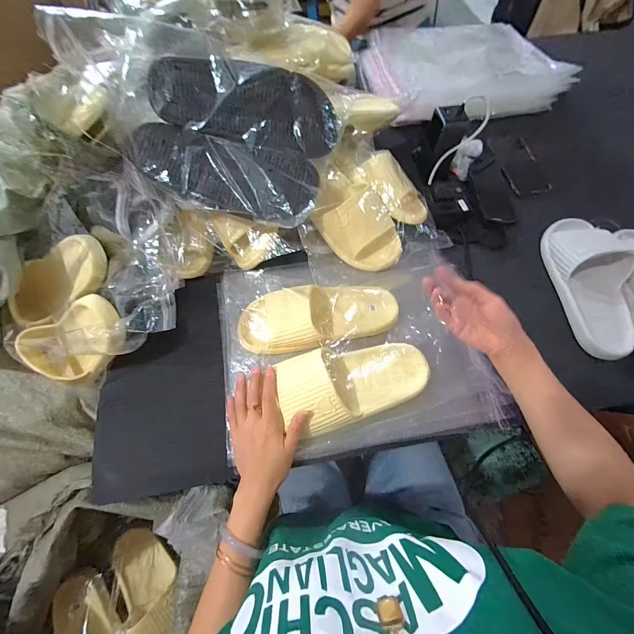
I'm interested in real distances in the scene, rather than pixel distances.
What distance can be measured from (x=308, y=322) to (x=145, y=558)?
1.951 feet

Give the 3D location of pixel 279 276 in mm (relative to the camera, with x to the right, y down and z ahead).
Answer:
(-64, -68, 517)

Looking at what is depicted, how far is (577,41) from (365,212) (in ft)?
4.780

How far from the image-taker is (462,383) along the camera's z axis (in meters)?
0.456

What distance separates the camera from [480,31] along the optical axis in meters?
0.837

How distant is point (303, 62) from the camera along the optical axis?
0.505 metres

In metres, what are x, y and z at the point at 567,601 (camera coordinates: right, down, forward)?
(0.182, 0.206, 0.220)

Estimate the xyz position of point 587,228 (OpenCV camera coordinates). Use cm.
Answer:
(49.8, -16.2, 55.9)

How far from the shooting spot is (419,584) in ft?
0.783

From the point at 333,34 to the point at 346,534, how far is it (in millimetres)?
833

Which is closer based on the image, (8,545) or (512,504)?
(8,545)

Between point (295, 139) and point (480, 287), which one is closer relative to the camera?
point (480, 287)

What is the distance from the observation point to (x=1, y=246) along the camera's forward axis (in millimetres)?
414

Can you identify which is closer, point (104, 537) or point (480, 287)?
point (480, 287)

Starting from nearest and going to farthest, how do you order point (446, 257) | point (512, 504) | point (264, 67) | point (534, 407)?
point (534, 407), point (264, 67), point (446, 257), point (512, 504)

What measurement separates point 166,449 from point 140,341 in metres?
0.205

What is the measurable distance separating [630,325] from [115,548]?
3.200ft

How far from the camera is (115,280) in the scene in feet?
1.326

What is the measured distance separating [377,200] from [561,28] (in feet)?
4.712

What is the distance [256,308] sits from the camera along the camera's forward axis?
1.494 feet

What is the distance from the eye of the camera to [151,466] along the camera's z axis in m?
0.457

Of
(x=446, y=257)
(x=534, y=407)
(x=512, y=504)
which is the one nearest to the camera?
(x=534, y=407)

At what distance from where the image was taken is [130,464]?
17.35 inches
